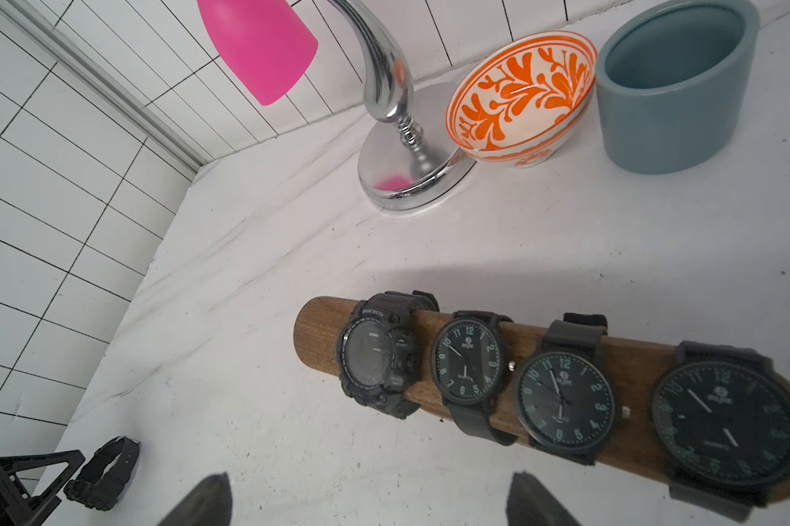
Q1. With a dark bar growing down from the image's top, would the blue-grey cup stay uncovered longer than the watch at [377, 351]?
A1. no

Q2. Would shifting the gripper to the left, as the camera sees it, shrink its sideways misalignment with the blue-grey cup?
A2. no

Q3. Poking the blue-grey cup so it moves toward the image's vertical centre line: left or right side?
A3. right

